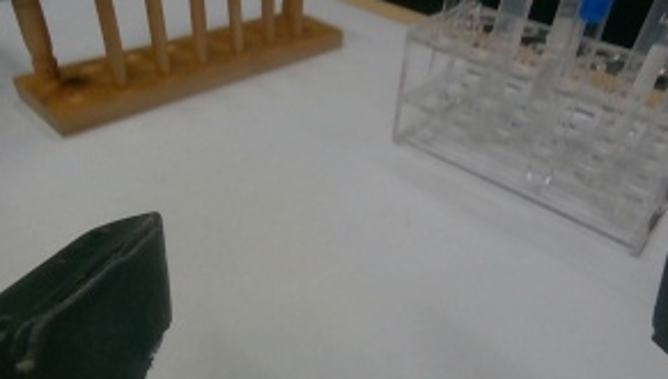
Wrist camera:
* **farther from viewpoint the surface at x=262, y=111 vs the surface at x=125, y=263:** the surface at x=262, y=111
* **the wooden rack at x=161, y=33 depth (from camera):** 0.33 m
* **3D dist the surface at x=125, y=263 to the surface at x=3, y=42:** 0.43 m
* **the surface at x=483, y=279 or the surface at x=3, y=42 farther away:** the surface at x=3, y=42
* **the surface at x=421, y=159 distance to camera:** 0.30 m
